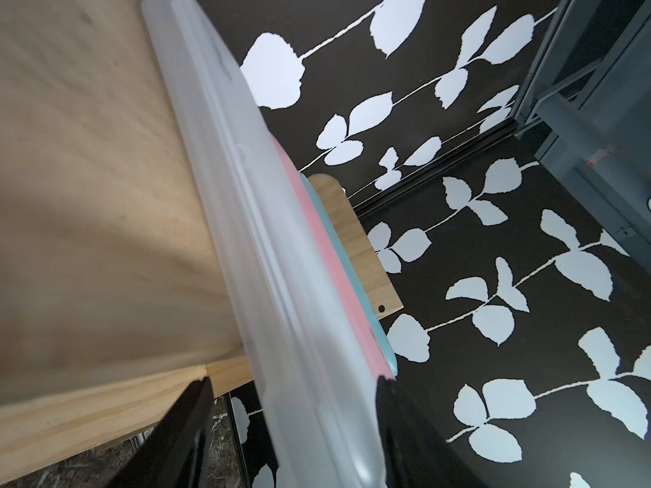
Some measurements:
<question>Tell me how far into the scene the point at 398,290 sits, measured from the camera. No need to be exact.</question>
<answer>approx. 73 cm</answer>
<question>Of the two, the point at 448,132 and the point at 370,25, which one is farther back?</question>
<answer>the point at 448,132</answer>
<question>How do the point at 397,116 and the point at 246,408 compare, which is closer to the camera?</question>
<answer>the point at 397,116</answer>
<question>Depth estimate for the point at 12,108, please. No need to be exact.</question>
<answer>approx. 5 cm</answer>
